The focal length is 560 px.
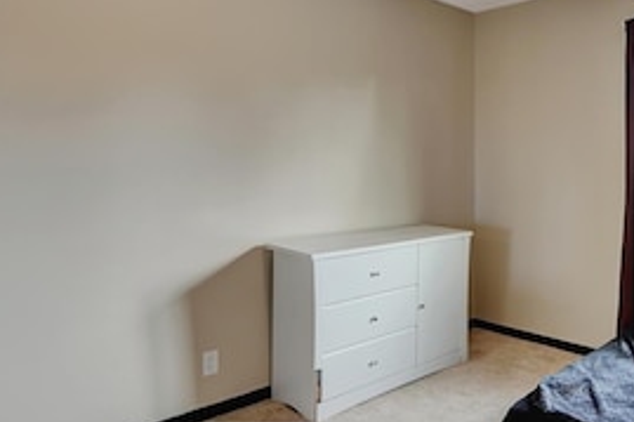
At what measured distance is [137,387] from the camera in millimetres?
2765

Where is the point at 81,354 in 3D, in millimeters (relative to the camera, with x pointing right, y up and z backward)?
(-916, -590, -2628)

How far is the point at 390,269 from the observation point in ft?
9.99

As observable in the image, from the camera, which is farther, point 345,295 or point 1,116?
point 345,295

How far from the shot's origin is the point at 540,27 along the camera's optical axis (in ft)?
11.6

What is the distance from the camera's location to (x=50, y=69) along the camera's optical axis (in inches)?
99.2

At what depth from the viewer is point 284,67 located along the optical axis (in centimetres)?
311

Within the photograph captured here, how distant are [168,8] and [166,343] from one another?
1.53 meters

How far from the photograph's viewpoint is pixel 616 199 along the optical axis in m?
3.14

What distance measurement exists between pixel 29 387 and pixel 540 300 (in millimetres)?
2851

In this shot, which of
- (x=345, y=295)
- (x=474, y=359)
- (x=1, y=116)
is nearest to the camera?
(x=1, y=116)

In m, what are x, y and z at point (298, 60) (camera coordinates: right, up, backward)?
(-0.06, 0.83, -3.15)

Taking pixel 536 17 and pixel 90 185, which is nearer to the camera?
pixel 90 185

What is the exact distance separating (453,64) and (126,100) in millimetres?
2254

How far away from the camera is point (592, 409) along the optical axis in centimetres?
205

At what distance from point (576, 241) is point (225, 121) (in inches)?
88.7

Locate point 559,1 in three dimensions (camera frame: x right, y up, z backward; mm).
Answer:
(1610, 1387, -3400)

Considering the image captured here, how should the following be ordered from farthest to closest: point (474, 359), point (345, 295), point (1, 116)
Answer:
point (474, 359), point (345, 295), point (1, 116)

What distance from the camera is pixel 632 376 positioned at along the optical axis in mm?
2331

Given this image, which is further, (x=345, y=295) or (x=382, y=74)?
(x=382, y=74)

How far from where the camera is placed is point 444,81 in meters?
3.87

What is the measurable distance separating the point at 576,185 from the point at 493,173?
69 centimetres

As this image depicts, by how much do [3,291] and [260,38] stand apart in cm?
158
